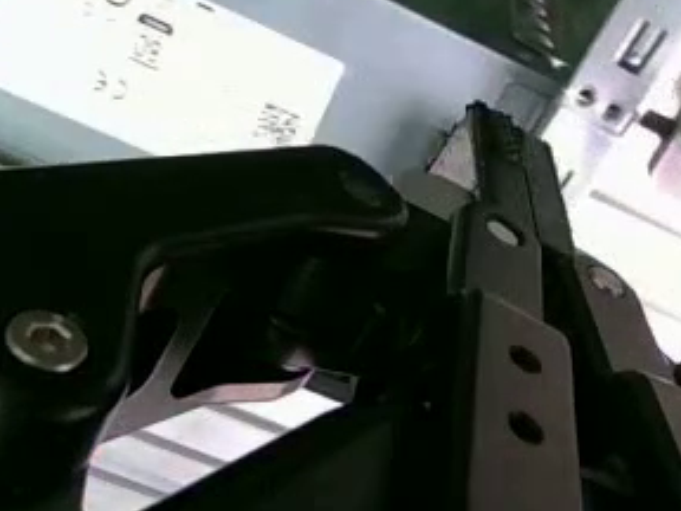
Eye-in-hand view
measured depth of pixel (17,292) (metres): 0.082
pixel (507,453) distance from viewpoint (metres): 0.081
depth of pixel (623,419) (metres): 0.099
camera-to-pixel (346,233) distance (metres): 0.111
